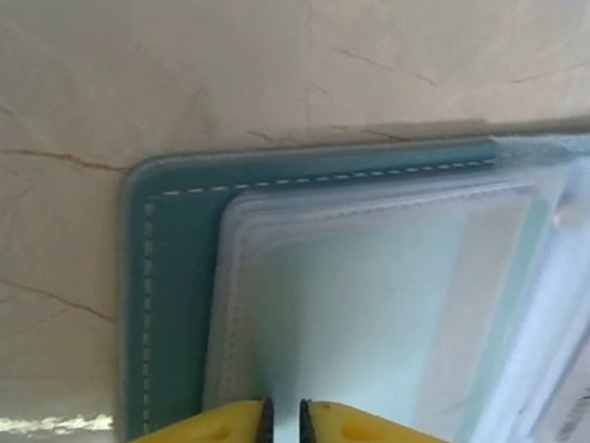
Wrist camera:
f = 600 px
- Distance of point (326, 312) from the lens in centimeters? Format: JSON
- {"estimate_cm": 9.2}
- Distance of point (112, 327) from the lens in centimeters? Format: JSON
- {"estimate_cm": 8.2}
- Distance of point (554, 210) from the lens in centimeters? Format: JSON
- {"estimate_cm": 10.7}
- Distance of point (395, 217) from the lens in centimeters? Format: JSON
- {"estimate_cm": 8.9}
